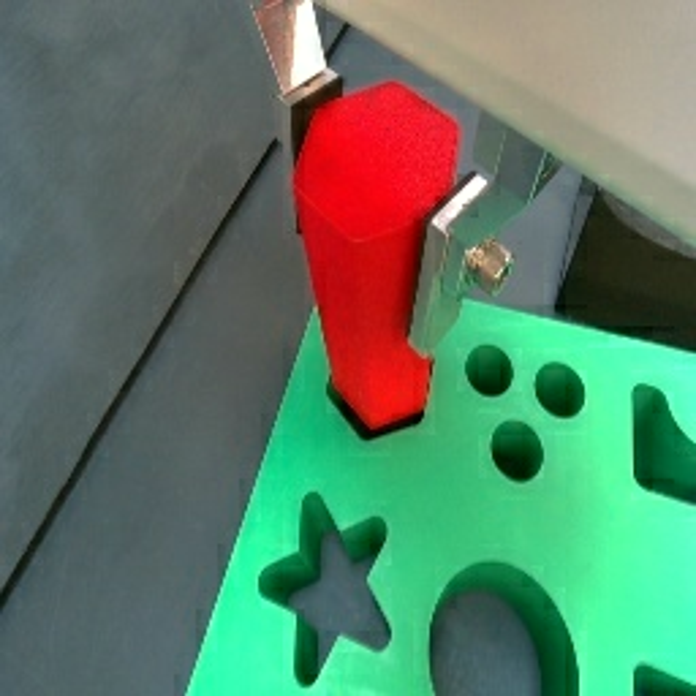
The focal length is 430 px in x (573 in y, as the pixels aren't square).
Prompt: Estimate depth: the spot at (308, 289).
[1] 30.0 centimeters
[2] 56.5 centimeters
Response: [1] 30.0 centimeters

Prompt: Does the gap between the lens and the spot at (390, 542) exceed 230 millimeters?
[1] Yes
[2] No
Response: [2] No

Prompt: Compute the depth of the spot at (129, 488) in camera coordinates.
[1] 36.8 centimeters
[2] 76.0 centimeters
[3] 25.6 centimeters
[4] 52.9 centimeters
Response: [3] 25.6 centimeters

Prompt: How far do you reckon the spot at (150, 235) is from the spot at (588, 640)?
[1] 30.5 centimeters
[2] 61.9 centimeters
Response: [1] 30.5 centimeters

